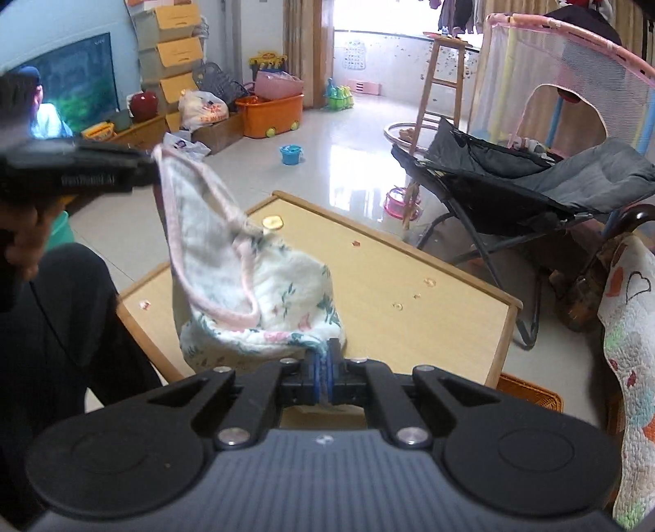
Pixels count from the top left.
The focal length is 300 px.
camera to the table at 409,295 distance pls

approximately 0.39 metres

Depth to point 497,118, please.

approximately 1.00 metres

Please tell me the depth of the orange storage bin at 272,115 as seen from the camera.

approximately 1.84 metres

